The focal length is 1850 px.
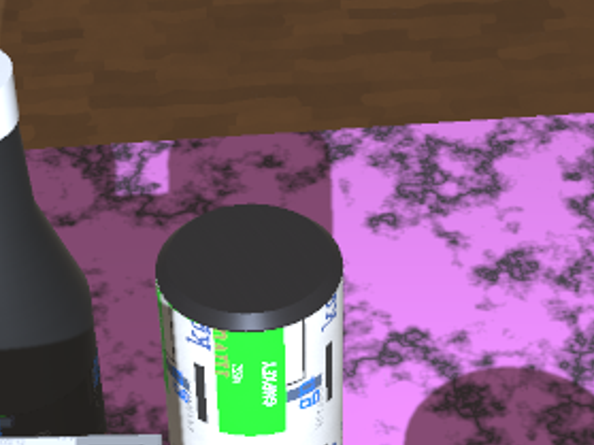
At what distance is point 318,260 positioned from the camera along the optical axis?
64.4 cm

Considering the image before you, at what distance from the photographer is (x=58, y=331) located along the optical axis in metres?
0.59

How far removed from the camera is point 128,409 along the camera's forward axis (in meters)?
0.76

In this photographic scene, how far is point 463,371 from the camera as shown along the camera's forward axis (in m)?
0.77

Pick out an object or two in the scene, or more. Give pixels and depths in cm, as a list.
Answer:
- can [252,367]: 63.5 cm

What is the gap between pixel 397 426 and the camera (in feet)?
2.46

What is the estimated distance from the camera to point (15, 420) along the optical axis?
23.66 inches
